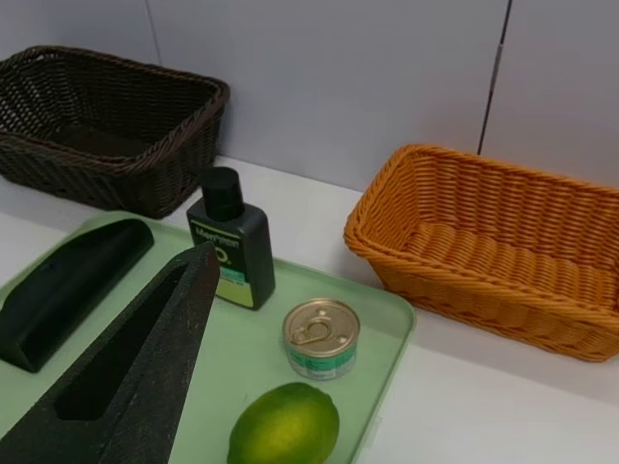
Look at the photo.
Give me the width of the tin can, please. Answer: Approximately 6.1cm.
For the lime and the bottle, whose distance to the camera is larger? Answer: The bottle.
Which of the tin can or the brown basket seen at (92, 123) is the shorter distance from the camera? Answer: The tin can.
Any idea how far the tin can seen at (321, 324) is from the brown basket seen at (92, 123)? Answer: Approximately 49.5cm.
